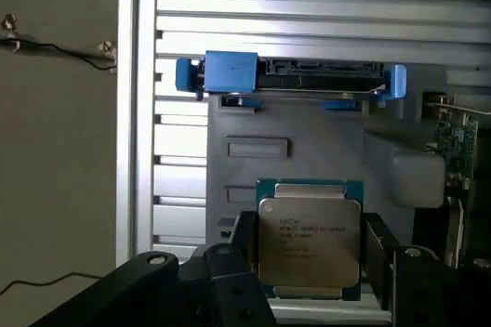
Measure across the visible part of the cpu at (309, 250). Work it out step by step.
Actual size ≈ 4.3 cm
Edge pixels: (309, 181), (309, 296)
Size in pixels = 296 − 181 = 115 px
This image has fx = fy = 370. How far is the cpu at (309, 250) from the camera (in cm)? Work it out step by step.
Distance = focal length × actual size / size in pixels = 370 × 4.3 / 115 = 13.8 cm
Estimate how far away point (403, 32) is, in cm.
33.0
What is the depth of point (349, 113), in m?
0.329
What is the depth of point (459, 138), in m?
0.267
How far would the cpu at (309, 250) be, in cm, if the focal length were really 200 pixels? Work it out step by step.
Distance = focal length × actual size / size in pixels = 200 × 4.3 / 115 = 7.5 cm
